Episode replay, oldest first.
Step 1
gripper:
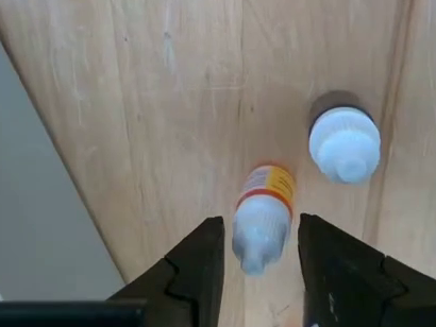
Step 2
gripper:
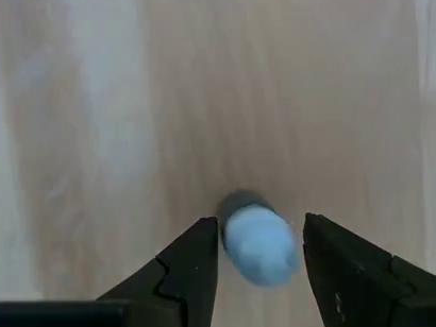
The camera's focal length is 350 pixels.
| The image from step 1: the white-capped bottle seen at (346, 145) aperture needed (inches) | 0.7 |
